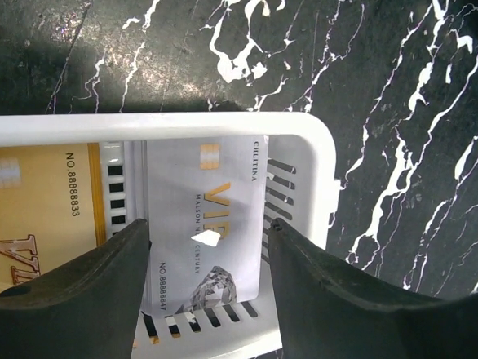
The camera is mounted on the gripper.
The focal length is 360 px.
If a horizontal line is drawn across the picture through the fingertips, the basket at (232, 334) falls below it.
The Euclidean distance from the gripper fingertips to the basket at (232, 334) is 5.3 centimetres.
